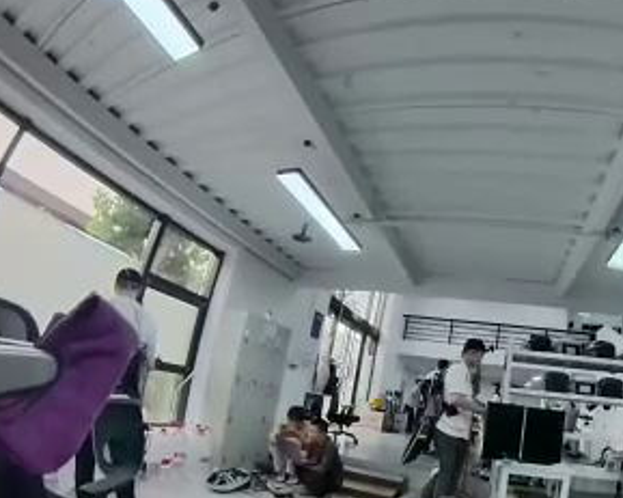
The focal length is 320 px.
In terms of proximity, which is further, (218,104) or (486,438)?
(218,104)

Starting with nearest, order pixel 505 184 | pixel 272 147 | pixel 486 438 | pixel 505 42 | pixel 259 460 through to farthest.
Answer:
1. pixel 505 42
2. pixel 486 438
3. pixel 505 184
4. pixel 272 147
5. pixel 259 460

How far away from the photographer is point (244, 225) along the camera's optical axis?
4.278 m

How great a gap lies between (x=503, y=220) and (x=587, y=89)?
4.876 feet

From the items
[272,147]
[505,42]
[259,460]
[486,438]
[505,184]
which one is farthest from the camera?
[259,460]

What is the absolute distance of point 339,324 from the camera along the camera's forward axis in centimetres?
480.9

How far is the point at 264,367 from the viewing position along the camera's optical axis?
390.4 cm

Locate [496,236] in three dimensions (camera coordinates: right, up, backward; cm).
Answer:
(178.8, 20.8, -293.3)

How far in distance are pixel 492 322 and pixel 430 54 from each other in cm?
370.6

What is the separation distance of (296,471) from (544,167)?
343.3 centimetres

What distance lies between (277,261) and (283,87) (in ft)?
9.769

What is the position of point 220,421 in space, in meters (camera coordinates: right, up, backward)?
(-1.082, -1.765, -3.360)

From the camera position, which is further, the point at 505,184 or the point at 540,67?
the point at 505,184

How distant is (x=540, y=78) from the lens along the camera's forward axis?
1.466 meters

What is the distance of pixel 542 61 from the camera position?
4.543 ft

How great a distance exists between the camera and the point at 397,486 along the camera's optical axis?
291.1 cm

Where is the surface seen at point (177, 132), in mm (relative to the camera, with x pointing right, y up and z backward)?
(-1161, 1001, -2980)

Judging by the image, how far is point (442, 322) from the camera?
4.438 meters

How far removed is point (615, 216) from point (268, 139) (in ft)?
9.515

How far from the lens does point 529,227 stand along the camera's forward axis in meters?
2.536

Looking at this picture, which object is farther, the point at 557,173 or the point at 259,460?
the point at 259,460

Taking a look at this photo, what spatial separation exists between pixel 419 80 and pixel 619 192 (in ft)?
4.909

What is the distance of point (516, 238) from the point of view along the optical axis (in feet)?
9.355
